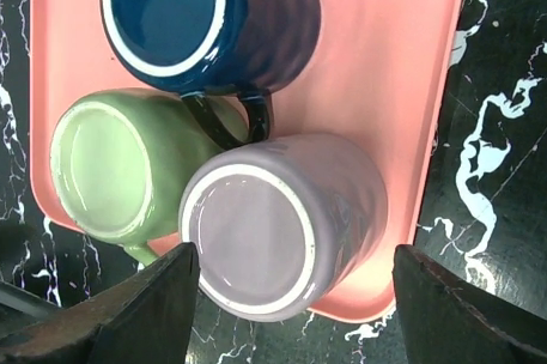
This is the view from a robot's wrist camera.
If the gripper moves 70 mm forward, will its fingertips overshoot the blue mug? nope
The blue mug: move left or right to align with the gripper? right
